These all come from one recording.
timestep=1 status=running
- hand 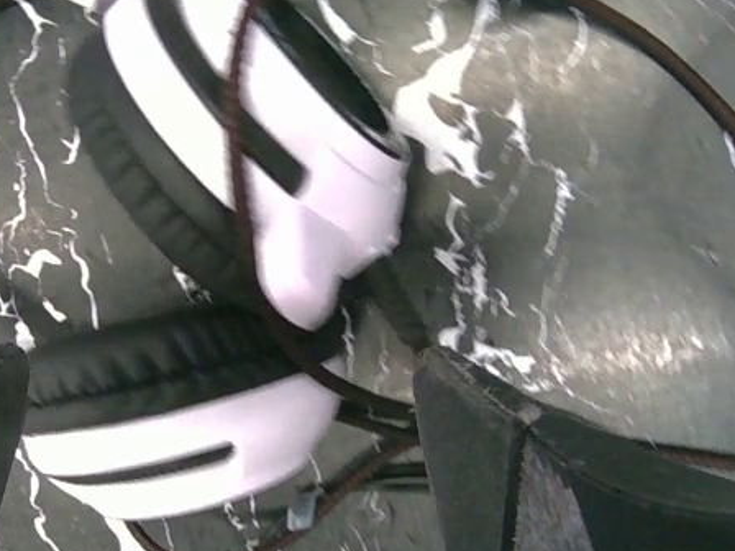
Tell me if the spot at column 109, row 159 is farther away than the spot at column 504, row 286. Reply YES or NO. NO
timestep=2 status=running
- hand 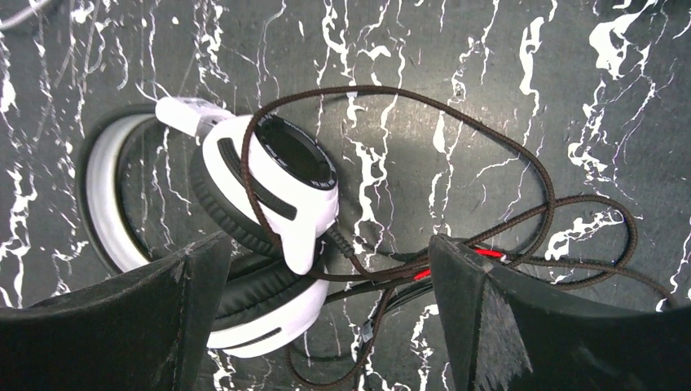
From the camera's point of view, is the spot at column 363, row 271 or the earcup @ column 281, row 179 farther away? The spot at column 363, row 271 is further away.
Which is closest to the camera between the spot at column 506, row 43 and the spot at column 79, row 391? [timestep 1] That would be the spot at column 79, row 391.
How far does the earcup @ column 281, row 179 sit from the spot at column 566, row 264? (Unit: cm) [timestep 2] My estimate is 22.7 cm.
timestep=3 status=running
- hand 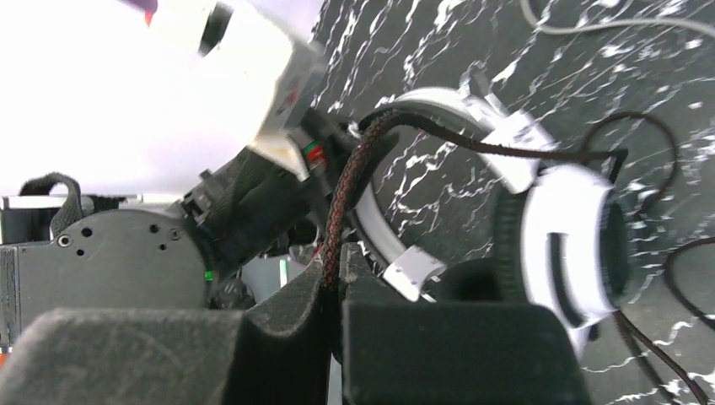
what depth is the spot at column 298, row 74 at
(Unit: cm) That's 15.2 cm.
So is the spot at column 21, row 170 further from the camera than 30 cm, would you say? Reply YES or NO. YES
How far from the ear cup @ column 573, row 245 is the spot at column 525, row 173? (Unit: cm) My estimate is 4.4 cm.
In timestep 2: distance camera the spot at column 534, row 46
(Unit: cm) It's 25.1 cm away.
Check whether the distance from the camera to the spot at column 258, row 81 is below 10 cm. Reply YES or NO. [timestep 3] NO
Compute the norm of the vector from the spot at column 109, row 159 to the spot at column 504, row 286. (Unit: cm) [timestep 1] Roughly 14.1 cm in a straight line.
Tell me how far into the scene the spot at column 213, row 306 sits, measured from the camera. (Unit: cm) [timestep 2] 13.1 cm.
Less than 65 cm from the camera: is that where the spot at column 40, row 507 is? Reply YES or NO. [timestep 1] YES
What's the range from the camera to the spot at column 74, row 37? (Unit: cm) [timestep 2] Roughly 28.9 cm.
